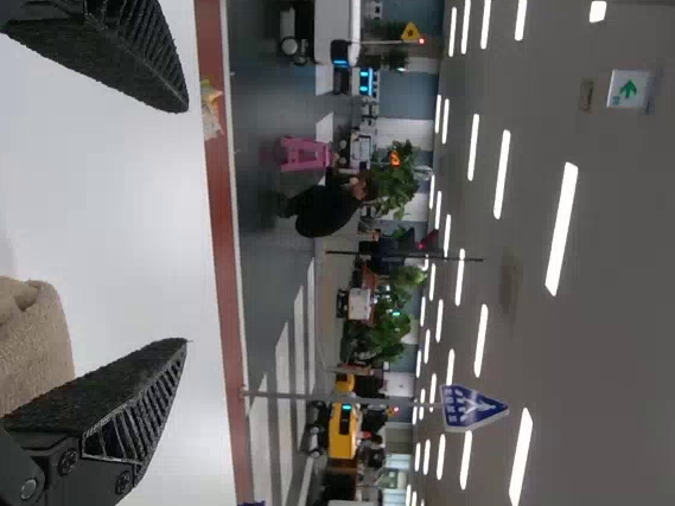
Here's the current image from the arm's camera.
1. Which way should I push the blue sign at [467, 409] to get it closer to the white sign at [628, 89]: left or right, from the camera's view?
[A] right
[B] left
A
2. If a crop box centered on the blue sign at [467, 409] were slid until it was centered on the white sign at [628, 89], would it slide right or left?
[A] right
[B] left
A
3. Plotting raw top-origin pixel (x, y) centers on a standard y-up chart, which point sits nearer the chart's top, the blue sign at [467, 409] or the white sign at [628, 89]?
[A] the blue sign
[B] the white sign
A
